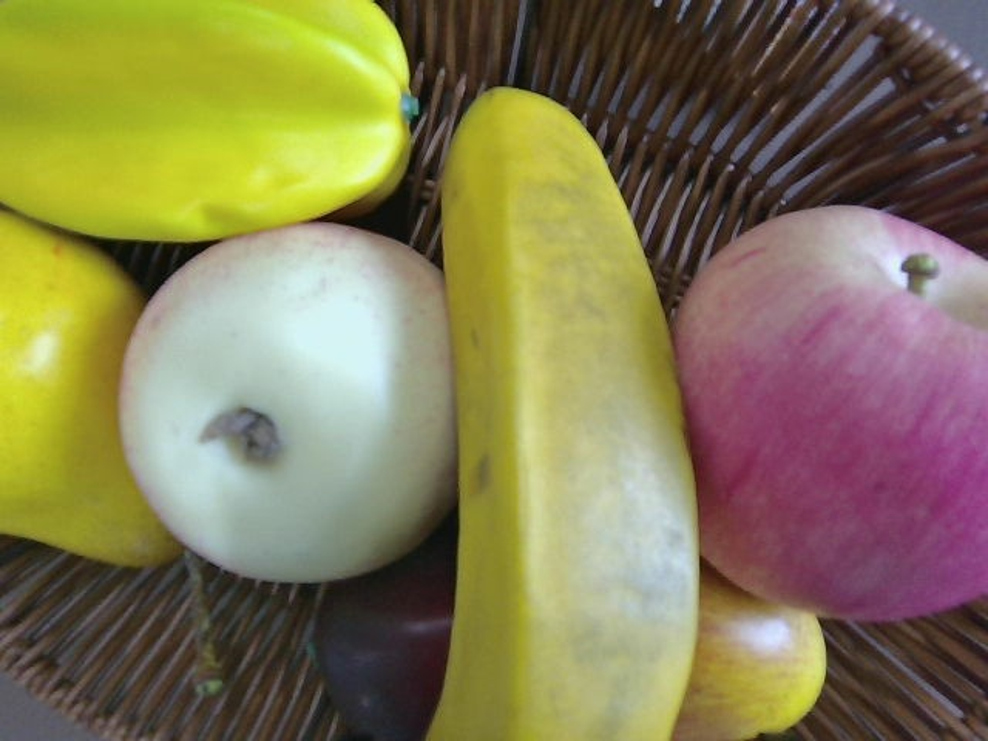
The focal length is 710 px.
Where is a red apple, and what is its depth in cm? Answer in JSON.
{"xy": [834, 417], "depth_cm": 11.5}
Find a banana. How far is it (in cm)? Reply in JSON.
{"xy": [564, 434], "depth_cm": 11.5}
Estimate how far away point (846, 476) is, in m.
0.116
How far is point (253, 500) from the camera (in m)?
0.136
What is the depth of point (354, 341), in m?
0.136
